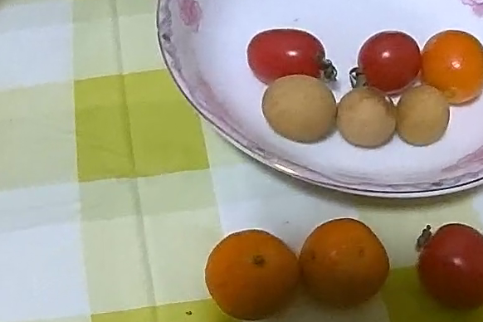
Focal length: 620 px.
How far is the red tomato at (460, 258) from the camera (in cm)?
23.3
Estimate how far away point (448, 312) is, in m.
0.24
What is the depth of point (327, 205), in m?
0.25
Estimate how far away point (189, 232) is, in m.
0.24
